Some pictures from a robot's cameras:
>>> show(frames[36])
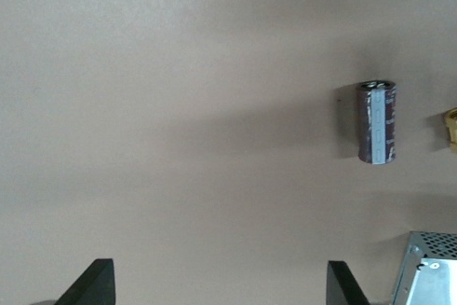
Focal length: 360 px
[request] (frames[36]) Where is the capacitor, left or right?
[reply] Right
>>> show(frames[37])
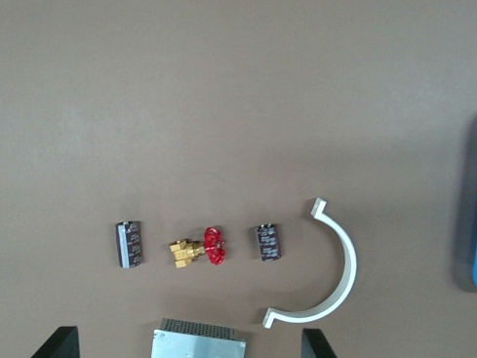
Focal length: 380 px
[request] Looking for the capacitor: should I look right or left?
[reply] Left
